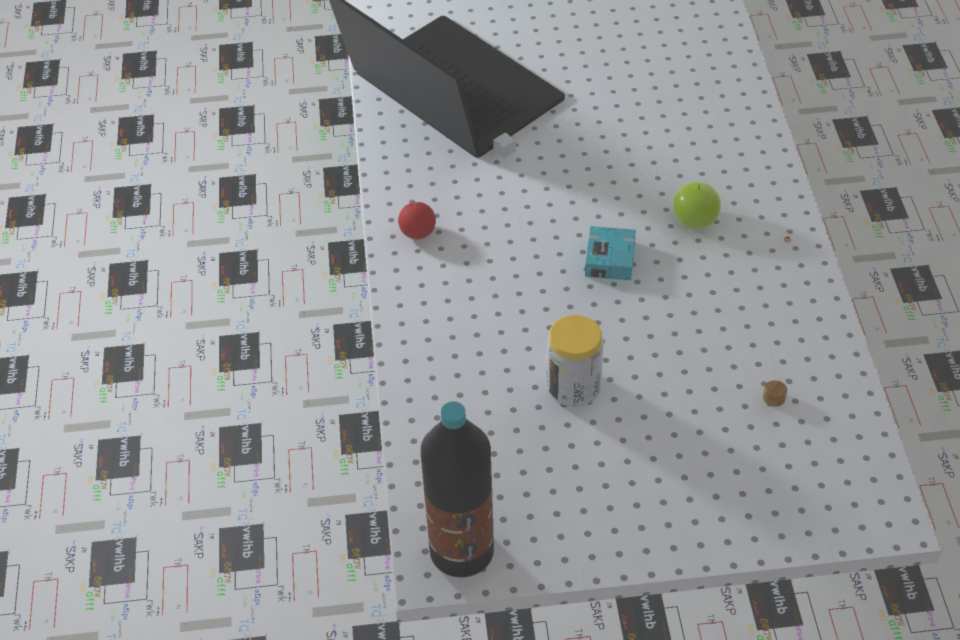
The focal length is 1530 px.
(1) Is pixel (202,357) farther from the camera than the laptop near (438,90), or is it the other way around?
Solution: pixel (202,357)
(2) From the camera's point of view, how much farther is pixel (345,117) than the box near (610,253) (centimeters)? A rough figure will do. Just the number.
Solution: 136
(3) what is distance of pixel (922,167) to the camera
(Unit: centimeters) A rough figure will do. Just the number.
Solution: 358
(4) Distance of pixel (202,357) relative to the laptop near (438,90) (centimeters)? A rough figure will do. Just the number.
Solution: 104
